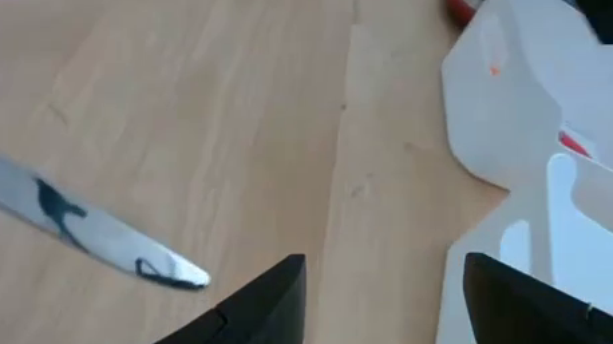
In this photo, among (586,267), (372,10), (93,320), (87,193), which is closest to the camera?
(93,320)

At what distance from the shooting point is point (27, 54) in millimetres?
211

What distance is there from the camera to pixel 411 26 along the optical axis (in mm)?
375

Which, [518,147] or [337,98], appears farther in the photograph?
[337,98]

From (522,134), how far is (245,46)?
0.176 m

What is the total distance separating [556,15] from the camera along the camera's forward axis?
1.053 feet

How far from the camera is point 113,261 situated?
176mm

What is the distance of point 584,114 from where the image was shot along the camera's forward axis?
392 mm

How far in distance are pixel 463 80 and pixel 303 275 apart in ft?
0.834

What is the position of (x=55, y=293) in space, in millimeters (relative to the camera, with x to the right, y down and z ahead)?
(-91, 45, 163)

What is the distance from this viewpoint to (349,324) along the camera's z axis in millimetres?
201

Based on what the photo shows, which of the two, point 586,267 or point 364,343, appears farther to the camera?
point 586,267

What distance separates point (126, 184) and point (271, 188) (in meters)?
0.067

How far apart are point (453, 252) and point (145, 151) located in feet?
0.558

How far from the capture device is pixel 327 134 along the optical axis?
0.263 metres

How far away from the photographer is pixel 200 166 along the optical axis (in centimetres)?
21.6

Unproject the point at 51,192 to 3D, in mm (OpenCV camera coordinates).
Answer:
(-102, 8, 182)

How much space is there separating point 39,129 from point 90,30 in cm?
6.7

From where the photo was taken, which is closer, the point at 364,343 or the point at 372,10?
the point at 364,343

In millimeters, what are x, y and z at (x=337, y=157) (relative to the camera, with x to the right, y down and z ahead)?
(19, -8, 256)

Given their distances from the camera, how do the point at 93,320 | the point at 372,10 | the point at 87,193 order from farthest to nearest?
1. the point at 372,10
2. the point at 87,193
3. the point at 93,320

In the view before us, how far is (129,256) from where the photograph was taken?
179 millimetres

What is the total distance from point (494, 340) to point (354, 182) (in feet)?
0.555
